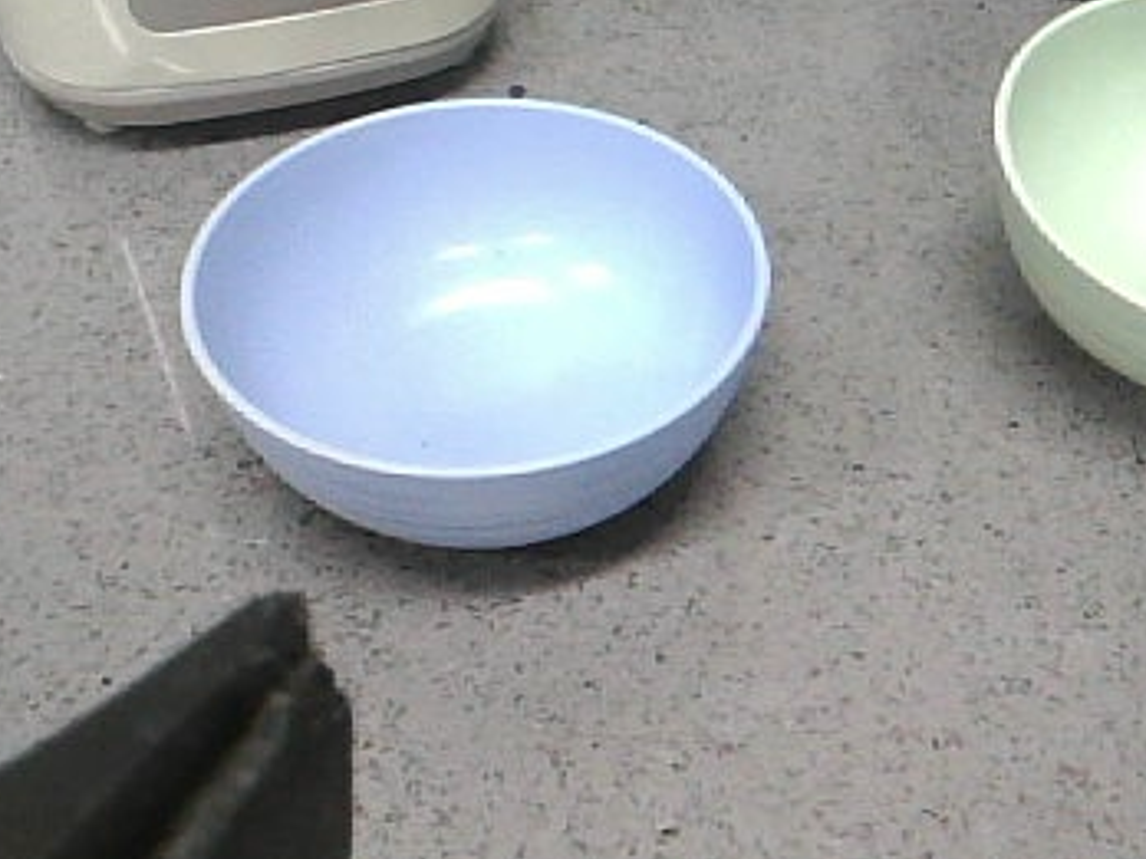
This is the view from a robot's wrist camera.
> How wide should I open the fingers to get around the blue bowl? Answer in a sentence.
I'd put it at 128 millimeters.
